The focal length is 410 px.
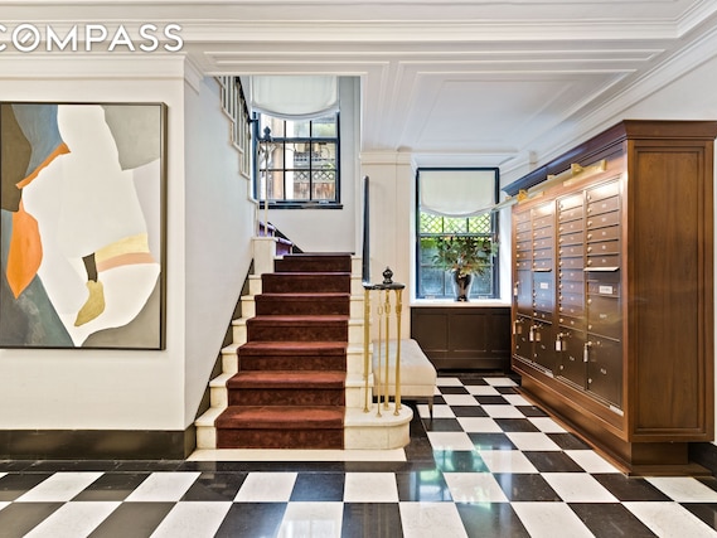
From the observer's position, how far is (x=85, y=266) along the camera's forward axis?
2.64 metres

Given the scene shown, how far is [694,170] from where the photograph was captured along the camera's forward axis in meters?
2.47

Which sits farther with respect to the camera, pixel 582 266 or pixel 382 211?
pixel 382 211

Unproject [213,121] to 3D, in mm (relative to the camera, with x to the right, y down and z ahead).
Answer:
(-1120, -1140, 3173)

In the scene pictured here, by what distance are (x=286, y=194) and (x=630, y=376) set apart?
489 centimetres

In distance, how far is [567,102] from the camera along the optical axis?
3517 mm

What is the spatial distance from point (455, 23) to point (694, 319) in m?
2.28

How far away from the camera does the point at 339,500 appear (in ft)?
7.09

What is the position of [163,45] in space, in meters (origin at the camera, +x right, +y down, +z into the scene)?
(-1.21, -1.38, 2.54)

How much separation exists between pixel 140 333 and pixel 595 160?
128 inches

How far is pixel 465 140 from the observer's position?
4.69 m

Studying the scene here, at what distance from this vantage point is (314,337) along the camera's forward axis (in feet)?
11.9

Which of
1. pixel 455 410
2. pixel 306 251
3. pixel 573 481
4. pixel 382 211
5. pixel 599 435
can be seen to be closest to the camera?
pixel 573 481

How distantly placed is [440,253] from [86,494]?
4.30m

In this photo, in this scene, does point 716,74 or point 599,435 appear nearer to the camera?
point 716,74

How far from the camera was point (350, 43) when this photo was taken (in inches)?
96.9

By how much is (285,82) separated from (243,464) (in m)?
4.61

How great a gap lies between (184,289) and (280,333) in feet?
3.74

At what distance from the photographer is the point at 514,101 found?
3517 mm

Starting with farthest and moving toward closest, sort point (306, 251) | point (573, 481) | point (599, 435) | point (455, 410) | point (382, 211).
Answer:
1. point (306, 251)
2. point (382, 211)
3. point (455, 410)
4. point (599, 435)
5. point (573, 481)

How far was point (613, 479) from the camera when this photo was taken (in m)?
2.40

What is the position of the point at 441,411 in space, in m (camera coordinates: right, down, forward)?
(0.72, 1.23, 3.55)
